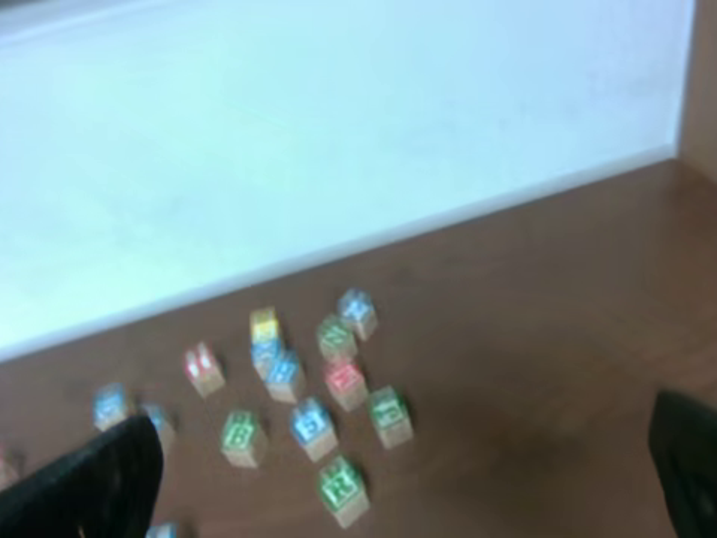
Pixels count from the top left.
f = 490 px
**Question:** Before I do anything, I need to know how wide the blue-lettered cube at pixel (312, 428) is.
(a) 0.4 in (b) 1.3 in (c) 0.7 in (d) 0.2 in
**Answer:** (b)

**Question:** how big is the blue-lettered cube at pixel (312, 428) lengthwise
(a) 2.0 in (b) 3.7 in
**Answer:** (a)

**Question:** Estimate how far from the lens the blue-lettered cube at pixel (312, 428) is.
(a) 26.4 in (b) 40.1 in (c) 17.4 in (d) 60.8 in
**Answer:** (c)

